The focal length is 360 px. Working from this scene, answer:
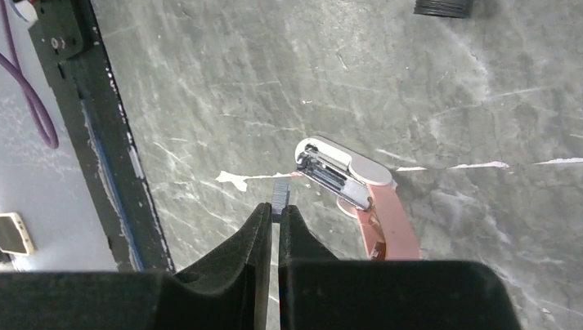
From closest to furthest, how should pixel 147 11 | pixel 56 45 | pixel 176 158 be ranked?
pixel 147 11, pixel 176 158, pixel 56 45

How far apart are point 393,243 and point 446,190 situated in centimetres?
6.3

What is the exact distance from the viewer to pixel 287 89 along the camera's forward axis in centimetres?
23.8

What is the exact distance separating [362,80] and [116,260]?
1.294 feet

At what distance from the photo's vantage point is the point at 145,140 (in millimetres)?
343

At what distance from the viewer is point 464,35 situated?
0.173m

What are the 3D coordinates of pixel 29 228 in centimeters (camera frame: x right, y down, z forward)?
(-44.6, 10.8, 59.7)

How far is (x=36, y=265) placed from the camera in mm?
637

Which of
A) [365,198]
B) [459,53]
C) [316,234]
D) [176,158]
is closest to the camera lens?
[459,53]

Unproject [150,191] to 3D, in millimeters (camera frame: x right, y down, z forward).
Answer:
(-146, 28, 366)

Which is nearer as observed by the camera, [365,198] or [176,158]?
[365,198]

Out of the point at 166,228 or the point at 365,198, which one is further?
the point at 166,228

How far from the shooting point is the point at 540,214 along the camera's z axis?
7.00 inches

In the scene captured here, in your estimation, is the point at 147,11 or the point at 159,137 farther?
the point at 159,137

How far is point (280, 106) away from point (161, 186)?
0.173 meters

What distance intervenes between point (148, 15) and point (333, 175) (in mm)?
205

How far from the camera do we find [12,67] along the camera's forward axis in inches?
16.80

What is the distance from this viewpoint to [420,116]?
0.643ft

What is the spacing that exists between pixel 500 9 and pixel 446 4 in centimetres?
3.1

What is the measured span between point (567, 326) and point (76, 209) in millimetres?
519

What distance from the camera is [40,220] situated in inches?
22.04

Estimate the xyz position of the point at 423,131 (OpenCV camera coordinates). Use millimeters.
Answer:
(73, -18, 198)

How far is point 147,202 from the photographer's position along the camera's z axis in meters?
0.372
